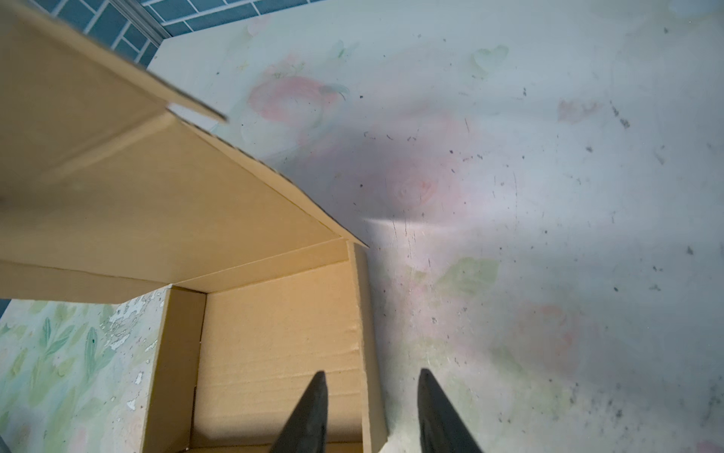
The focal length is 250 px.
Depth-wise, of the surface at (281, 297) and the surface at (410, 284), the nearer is the surface at (410, 284).
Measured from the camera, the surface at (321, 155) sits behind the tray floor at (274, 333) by 6.0 centimeters.
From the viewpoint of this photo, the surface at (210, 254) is 19.3 centimeters away.
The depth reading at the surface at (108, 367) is 31.7 centimeters.
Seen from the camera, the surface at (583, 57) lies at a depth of 23.8 centimeters.
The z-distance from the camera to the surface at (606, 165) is 20.2 centimeters.
